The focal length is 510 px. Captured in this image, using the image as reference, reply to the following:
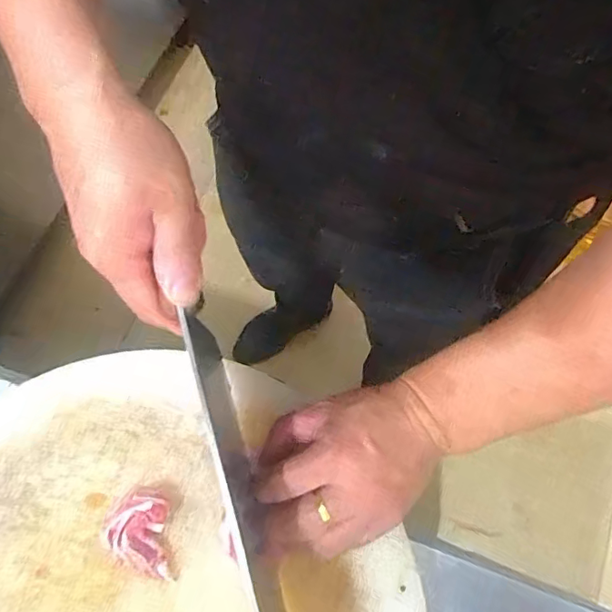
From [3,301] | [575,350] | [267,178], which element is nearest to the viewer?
[575,350]

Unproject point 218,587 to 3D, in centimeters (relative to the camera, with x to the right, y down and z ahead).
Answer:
(-5.6, 18.2, 32.9)

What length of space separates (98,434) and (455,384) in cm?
24.7

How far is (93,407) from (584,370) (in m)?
0.318

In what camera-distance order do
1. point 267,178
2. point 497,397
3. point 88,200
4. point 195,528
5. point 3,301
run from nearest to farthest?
point 88,200 < point 497,397 < point 195,528 < point 267,178 < point 3,301

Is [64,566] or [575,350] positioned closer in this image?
[575,350]

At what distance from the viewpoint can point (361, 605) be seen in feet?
1.078

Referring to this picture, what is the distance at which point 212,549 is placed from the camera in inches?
13.22

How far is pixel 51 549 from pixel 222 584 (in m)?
0.115

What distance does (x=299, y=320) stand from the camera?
21.72 inches

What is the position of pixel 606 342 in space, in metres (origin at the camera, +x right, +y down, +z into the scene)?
(0.157, 0.019, 0.268)

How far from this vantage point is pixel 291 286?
21.83 inches

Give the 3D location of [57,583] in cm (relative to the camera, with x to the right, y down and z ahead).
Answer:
(-16.0, 17.9, 32.9)

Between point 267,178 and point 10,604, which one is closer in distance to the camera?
point 10,604

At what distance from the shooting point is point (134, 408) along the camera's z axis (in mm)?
367

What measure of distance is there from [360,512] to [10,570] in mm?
230

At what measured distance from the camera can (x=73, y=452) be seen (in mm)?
355

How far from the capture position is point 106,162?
0.250m

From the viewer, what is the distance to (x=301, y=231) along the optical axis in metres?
0.534

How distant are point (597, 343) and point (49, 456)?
0.351 metres

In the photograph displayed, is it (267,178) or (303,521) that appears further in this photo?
(267,178)

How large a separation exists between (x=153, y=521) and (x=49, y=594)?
0.268ft

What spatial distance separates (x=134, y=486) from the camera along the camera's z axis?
349 millimetres
